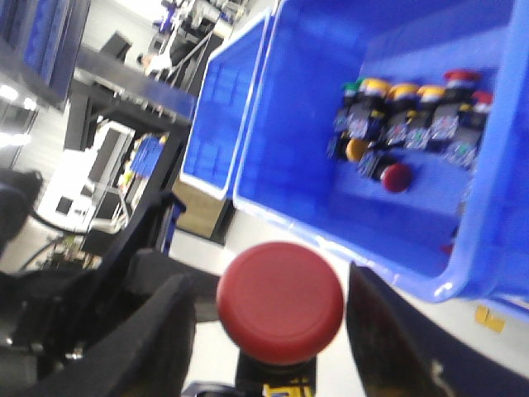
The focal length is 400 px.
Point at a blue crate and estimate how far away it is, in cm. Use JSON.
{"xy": [212, 160], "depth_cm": 100.4}
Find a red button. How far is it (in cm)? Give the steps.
Location: (279, 297)
Edges: (236, 258), (324, 346)
Size in pixels = sqrt((324 - 236)**2 + (346 - 258)**2) = 124 px
Actual size ~ 3.3 cm
Depth = focal length * actual size / size in pixels = 400 * 3.3 / 124 = 10.6 cm
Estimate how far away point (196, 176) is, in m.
0.977
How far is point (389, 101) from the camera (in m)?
0.519
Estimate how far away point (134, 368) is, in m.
0.072
